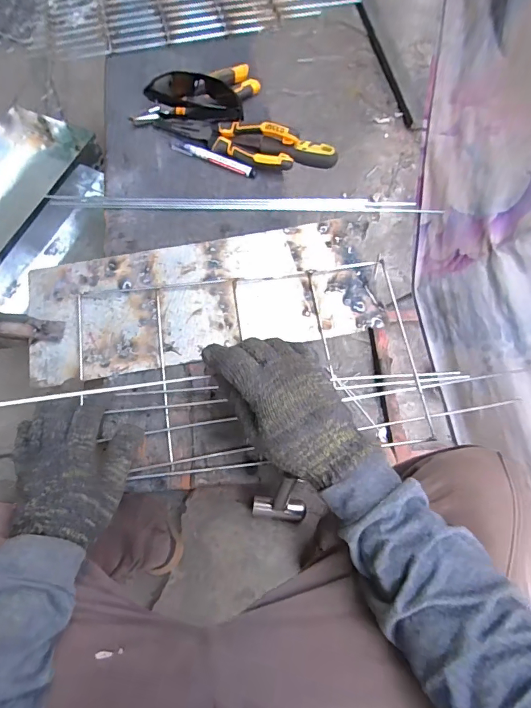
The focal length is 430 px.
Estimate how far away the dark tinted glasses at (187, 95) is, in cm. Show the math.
Edges: (143, 90), (241, 102)
Actual size parallel to the image plane ~ 13.9 cm
Size in the image = sqrt((241 - 143)**2 + (102 - 90)**2) = 99 px
Depth = focal length * actual size / size in the image = 430 * 13.9 / 99 = 60.4 cm
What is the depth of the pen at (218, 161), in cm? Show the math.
Edges: (171, 142), (255, 173)
Actual size parallel to the image plane ~ 12.4 cm
Size in the image = sqrt((255 - 171)**2 + (173 - 142)**2) = 90 px
Depth = focal length * actual size / size in the image = 430 * 12.4 / 90 = 59.2 cm
